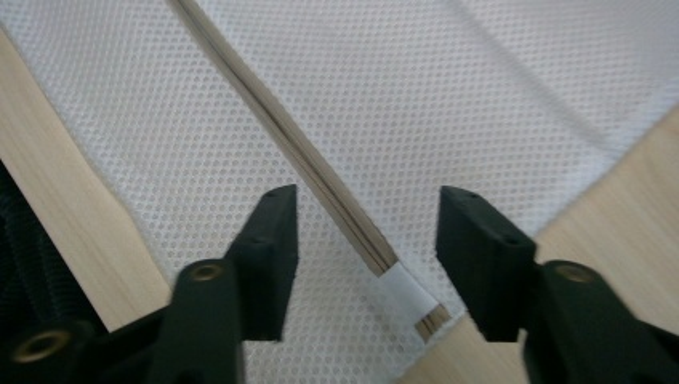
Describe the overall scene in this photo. A white mesh fabric lies on a light wood-toned surface, with a long beige strip that looks like a zipper running diagonally across it. Two dark gripper fingers reach in from the bottom of the view, on either side of the strip's lower end. A patch of dark material shows at the left edge.
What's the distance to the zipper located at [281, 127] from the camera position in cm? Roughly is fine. Estimated at 17 centimetres.
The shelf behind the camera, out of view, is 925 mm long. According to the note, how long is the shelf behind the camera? 925 mm
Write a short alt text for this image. Dark gripper fingers hover over white mesh fabric with a beige strip running across it.
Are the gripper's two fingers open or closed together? The two fingers are open, with a clear gap between them.
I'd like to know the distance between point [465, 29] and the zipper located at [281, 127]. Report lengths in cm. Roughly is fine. Around 11 centimetres.
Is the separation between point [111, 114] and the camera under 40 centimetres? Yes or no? yes
